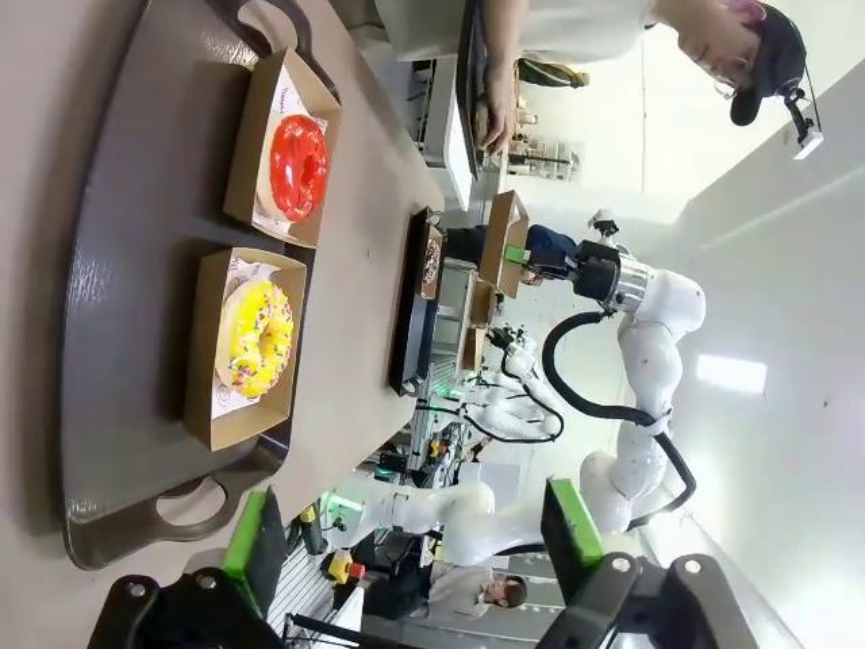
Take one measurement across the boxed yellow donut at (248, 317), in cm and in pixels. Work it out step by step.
Real span ≈ 15.3 cm
Opposite edges: (235, 442), (254, 249)
Span in the image = sqrt((254 - 235)^2 + (442 - 249)^2) = 194 px
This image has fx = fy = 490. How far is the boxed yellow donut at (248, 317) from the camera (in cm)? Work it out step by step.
Depth = focal length * real span / span in the image = 490 * 15.3 / 194 = 38.6 cm
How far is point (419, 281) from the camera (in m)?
0.975
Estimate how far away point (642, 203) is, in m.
4.532
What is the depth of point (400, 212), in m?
0.906
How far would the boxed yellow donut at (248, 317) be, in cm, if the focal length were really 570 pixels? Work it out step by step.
Depth = focal length * real span / span in the image = 570 * 15.3 / 194 = 45.0 cm
